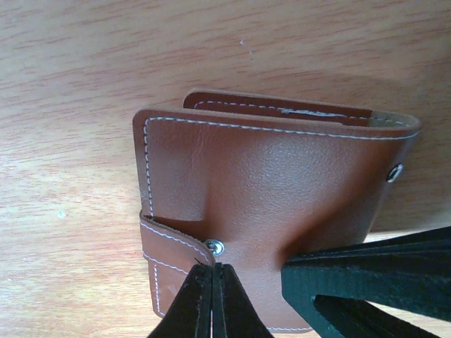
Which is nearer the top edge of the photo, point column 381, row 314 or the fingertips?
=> the fingertips
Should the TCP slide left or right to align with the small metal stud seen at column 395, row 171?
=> right
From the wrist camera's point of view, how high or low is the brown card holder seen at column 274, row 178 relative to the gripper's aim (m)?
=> 0.032 up
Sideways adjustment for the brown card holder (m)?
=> 0.019 right
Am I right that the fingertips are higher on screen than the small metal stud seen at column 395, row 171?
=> no
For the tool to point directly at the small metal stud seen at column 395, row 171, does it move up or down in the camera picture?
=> up
